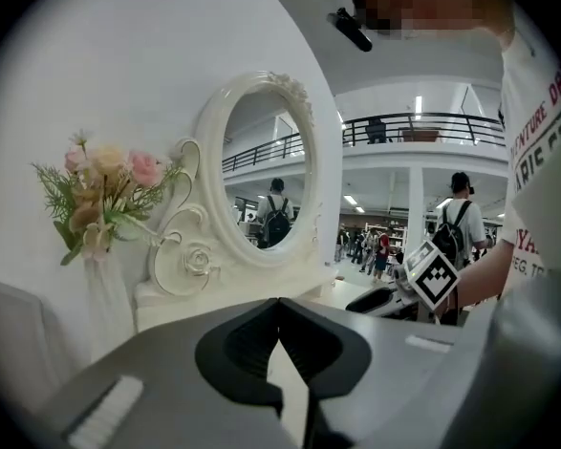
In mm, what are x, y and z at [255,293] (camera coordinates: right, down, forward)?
(-65, 181, 351)

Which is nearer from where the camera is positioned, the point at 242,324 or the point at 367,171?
the point at 242,324

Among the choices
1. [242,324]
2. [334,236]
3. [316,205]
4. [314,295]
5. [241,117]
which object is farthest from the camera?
[334,236]

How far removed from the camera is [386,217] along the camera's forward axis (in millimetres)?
4837

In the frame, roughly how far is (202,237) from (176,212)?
2.85 inches

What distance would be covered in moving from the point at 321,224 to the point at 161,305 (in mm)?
698

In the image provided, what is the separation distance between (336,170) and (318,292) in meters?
0.82

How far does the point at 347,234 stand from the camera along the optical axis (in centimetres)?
529.3

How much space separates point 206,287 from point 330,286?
0.51 meters

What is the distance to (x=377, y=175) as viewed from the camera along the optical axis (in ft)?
9.68

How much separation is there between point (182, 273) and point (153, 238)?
86 mm

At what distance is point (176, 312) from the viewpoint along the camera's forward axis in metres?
0.21

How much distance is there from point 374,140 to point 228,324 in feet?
13.69

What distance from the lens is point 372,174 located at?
9.720 feet

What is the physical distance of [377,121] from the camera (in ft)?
8.91

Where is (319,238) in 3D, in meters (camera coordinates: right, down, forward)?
(0.201, 0.071, 0.722)

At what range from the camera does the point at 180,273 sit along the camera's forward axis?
0.24m

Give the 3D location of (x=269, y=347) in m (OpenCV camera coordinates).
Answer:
(-0.008, 0.089, 0.085)

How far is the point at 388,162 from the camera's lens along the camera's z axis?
2408 mm

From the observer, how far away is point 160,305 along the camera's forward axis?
0.20m

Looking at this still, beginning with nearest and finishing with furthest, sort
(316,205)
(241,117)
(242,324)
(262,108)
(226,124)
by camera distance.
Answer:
(242,324)
(226,124)
(241,117)
(262,108)
(316,205)

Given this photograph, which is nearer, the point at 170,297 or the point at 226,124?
the point at 170,297

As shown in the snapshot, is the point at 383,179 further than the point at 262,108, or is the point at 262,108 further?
the point at 383,179
